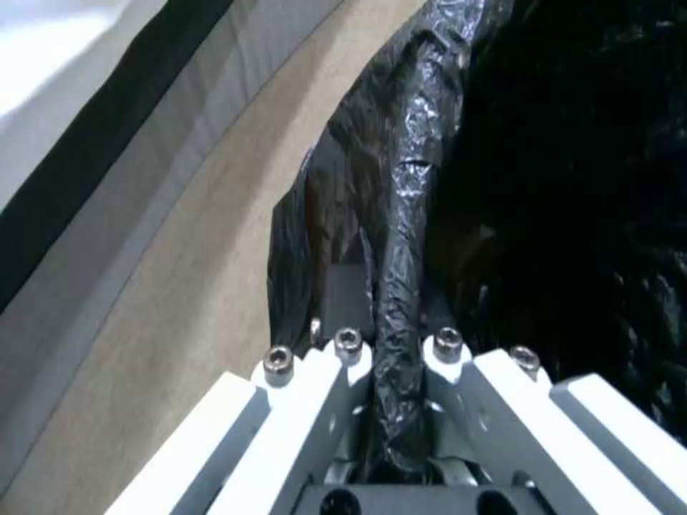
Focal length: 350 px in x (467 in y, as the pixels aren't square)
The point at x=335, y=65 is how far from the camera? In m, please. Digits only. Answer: 0.752
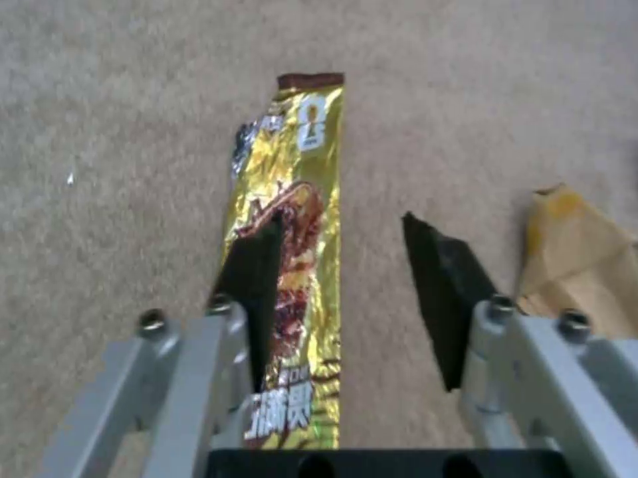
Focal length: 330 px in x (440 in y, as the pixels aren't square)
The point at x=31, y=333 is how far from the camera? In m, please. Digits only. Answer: 0.163
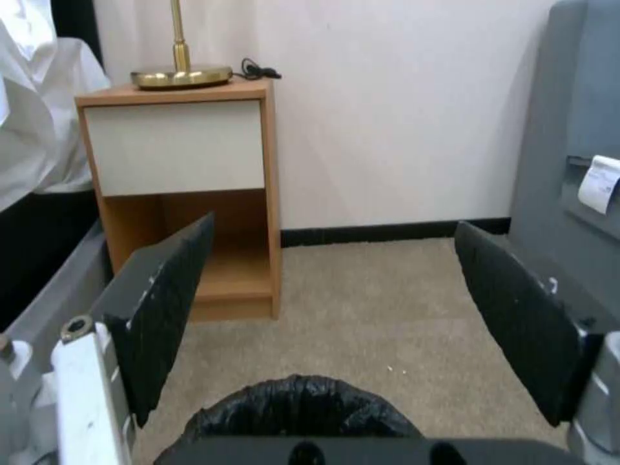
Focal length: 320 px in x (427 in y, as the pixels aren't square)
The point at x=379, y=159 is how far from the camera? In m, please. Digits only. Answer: 1.051
